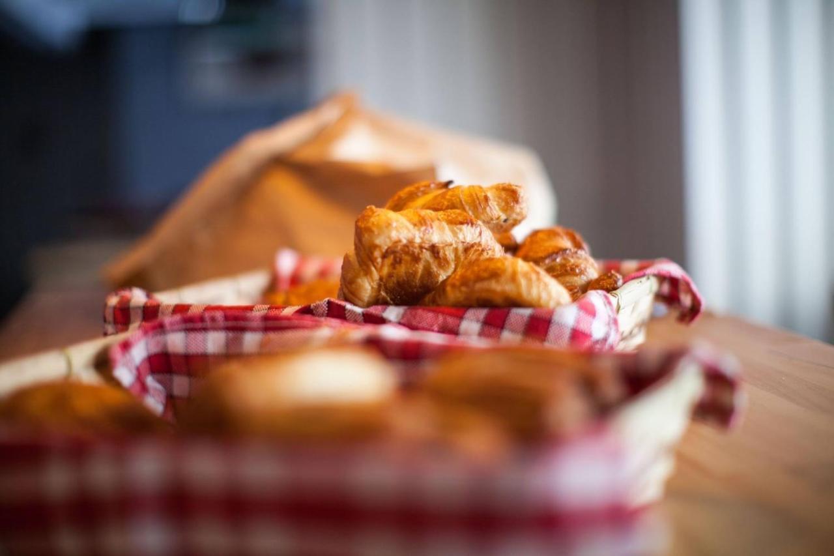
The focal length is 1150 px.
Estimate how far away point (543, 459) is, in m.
0.424
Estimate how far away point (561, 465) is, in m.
0.426
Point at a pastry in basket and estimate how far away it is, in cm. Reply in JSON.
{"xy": [295, 395], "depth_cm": 46.3}
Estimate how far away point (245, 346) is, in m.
0.600
